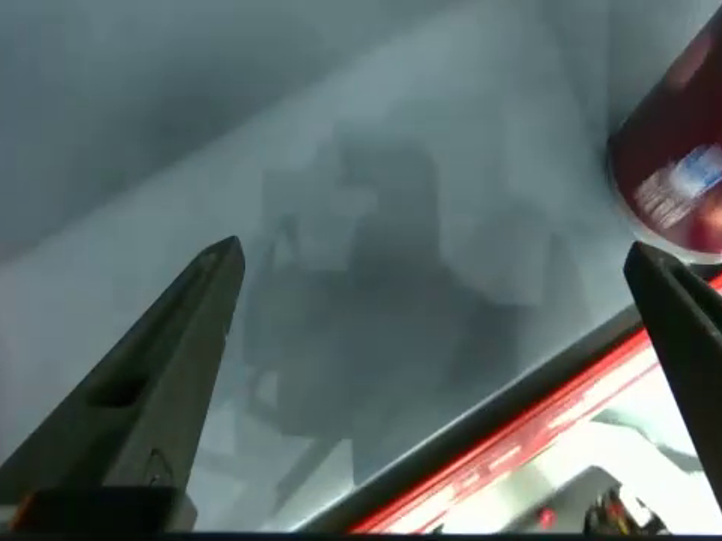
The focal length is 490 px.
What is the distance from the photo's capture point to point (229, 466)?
16.9 cm

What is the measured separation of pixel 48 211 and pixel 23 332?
0.157 ft

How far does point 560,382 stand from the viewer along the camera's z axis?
0.16 m

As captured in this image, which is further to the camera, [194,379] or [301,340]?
[301,340]

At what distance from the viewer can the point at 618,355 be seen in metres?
0.16

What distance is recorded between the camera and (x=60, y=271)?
7.72 inches

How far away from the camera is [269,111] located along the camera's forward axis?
0.20m

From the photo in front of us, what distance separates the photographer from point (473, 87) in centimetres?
19.2

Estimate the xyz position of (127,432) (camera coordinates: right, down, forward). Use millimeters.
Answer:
(-34, 24, 76)

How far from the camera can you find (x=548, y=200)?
177mm

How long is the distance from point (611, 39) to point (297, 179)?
13.2 cm

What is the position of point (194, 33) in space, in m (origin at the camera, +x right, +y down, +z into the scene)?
(-0.069, -0.100, 0.215)

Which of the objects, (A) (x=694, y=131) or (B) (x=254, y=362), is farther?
(B) (x=254, y=362)

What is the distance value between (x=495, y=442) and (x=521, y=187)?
91 mm

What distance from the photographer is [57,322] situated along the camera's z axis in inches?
7.52

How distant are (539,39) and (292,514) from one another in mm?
197

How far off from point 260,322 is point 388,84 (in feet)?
0.34

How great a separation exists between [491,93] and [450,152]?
30 mm

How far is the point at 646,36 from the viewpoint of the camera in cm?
18.1

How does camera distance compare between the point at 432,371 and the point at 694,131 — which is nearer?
the point at 694,131

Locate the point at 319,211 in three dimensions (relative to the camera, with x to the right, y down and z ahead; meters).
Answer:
(-0.015, -0.022, 0.188)
